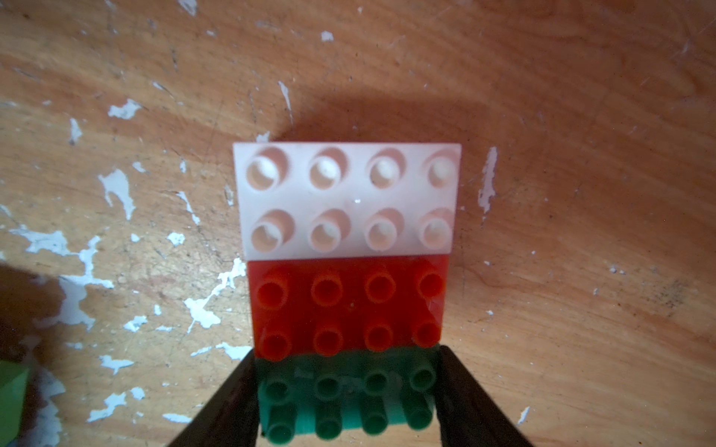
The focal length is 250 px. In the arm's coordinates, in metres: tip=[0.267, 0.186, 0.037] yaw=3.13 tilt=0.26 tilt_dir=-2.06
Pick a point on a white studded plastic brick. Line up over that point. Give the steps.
White studded plastic brick: at (348, 197)
Spot straight below the gripper: (352, 361)
Error right in the image ≈ -0.003 m
Error up in the image ≈ 0.059 m
Image right, in the arm's axes = (cos(yaw), sin(yaw)) = (cos(3.13), sin(3.13)) = (-1.000, 0.012)
Image up, in the arm's axes = (-sin(yaw), cos(yaw)) = (-0.012, -1.000)
Move = error right · image right + error up · image up = -0.003 · (-1.000, 0.012) + 0.059 · (-0.012, -1.000) = (0.002, -0.059) m
Target = tip + move = (0.267, 0.186) + (0.002, -0.059) = (0.269, 0.127) m
Length of the move = √(0.002² + (-0.059)²) = 0.059 m
Lined up already (within 0.02 m)? 0.059 ≥ 0.02, so no
